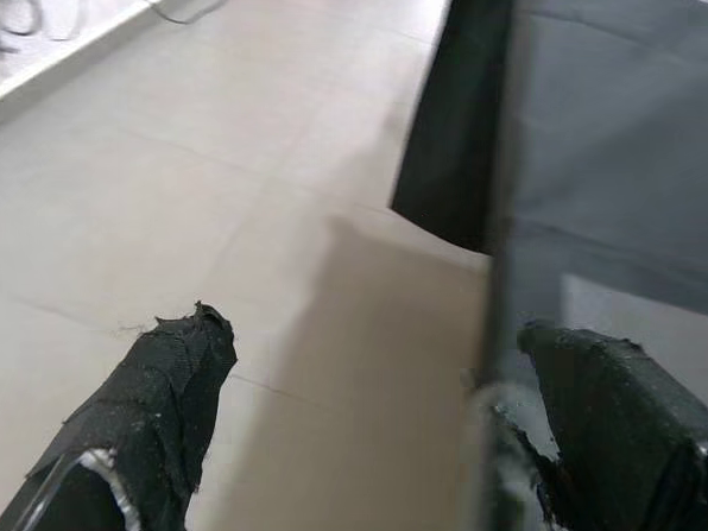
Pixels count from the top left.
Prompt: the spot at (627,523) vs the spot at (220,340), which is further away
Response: The spot at (220,340).

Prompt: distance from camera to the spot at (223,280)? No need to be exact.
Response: 94 centimetres.

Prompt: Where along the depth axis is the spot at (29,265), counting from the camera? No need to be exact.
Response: 88 centimetres.

